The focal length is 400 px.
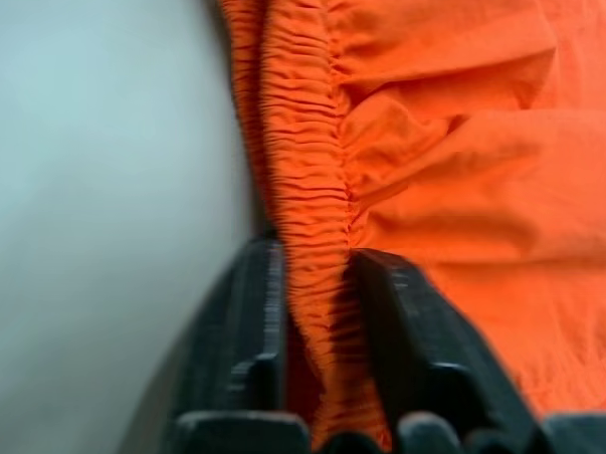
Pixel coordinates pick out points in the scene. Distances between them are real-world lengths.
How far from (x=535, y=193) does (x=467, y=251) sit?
0.03 m

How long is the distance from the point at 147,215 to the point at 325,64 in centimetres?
5.5

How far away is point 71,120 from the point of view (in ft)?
0.26

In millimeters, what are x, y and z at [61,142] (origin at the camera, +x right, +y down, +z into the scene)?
(-49, -17, 78)

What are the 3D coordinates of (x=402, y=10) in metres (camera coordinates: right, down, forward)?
(0.027, -0.058, 0.107)

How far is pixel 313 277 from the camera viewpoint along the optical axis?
90 millimetres

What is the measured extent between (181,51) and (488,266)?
10.0cm

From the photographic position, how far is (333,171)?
9.4cm

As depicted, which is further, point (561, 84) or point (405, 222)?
point (561, 84)

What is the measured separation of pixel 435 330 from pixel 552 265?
0.08 m

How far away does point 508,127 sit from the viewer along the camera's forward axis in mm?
116

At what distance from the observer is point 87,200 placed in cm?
8.0

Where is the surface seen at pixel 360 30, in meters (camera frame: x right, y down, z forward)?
(0.015, -0.051, 0.103)

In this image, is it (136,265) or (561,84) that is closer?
(136,265)

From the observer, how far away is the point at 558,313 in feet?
0.40

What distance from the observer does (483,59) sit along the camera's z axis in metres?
0.12

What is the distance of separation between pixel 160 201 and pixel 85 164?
0.054ft

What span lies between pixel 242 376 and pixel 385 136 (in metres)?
0.07

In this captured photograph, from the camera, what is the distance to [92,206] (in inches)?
3.15

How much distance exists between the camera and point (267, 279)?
7.5cm
